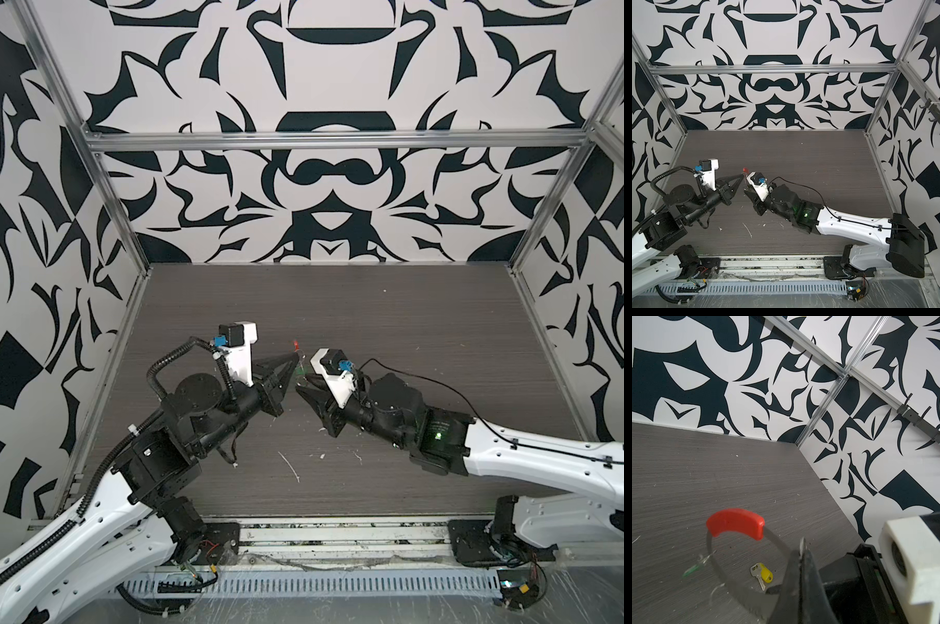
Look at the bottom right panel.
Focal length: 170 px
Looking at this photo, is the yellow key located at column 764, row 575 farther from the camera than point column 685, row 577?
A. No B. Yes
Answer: B.
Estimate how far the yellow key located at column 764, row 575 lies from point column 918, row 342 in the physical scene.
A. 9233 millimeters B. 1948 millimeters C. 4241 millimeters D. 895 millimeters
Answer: D.
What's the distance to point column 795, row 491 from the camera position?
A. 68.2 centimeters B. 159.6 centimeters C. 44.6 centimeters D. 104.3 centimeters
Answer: A.
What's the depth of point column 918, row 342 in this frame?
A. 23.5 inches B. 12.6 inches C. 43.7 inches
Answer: A.
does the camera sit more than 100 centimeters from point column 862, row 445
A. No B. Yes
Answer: A.
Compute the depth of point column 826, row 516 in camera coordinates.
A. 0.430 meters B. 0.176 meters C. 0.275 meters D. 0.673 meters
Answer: D.
